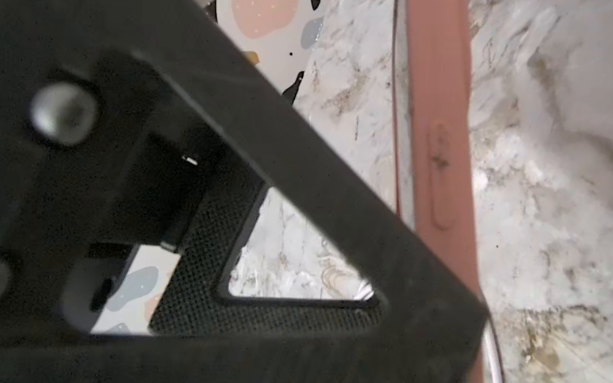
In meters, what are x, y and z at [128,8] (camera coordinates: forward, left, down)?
(0.066, 0.020, -0.021)

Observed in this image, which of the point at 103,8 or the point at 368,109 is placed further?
the point at 368,109

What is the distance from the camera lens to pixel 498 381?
19.7cm

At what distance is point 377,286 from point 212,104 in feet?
0.106

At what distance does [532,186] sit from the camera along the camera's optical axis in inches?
7.86

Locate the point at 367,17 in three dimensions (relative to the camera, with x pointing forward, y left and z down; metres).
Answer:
(0.365, -0.048, -0.122)

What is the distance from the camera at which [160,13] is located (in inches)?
2.64

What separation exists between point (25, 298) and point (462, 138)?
0.064 m

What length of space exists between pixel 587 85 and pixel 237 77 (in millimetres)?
170

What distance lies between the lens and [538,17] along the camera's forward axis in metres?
0.211

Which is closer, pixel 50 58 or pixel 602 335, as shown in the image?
pixel 50 58

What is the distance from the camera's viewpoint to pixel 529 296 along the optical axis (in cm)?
19.1

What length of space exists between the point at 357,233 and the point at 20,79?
43 mm

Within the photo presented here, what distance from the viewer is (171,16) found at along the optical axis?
0.221ft

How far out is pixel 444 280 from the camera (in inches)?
2.84

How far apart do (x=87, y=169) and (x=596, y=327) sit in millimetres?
167

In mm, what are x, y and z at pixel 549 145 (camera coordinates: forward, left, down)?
(194, -105, -19)

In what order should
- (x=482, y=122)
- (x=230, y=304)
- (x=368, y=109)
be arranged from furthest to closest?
(x=368, y=109) → (x=482, y=122) → (x=230, y=304)

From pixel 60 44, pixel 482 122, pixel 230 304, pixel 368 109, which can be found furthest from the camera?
pixel 368 109

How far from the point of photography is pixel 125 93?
0.073m

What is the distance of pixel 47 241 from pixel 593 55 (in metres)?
0.194

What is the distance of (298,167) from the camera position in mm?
70
